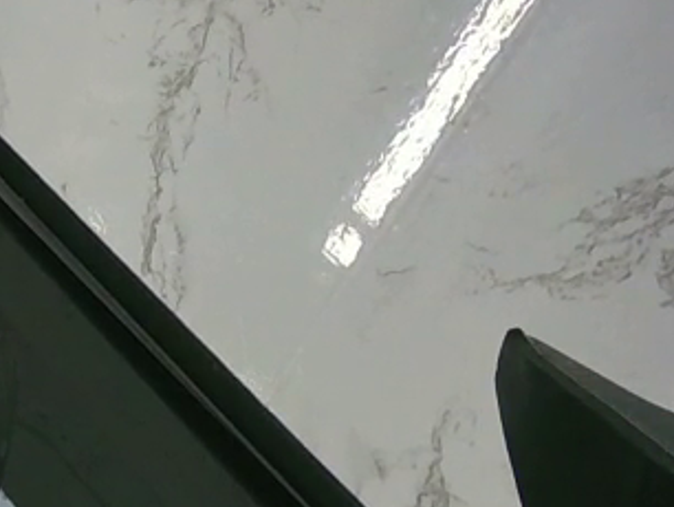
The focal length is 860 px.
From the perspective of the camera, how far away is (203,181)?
0.328 m

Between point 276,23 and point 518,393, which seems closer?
point 518,393

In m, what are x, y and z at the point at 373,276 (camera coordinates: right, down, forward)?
(0.012, 0.008, 0.300)

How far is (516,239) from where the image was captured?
274 millimetres

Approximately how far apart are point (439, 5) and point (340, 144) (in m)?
0.057

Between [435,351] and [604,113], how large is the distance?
9.4cm

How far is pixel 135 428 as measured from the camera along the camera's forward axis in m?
0.363

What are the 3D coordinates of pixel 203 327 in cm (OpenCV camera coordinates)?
(-5.3, 2.9, 33.9)

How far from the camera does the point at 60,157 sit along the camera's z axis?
0.362m

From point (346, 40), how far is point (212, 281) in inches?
4.21

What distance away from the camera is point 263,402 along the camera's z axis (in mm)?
332

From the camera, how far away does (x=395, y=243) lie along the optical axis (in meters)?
0.294

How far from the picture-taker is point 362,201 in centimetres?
29.7

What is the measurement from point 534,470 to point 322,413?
189mm

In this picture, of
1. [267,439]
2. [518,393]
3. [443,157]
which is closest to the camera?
[518,393]

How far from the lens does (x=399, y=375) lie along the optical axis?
302mm

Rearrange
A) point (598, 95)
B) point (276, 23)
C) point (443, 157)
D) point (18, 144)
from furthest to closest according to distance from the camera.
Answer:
point (18, 144) → point (276, 23) → point (443, 157) → point (598, 95)

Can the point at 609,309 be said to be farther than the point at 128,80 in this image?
No

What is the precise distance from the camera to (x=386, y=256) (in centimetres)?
29.6

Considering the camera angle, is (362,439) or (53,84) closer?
(362,439)

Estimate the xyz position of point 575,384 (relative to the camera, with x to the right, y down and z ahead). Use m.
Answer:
(0.032, 0.018, 0.120)

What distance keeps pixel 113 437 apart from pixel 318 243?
13.8cm

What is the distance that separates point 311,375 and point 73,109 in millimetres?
150
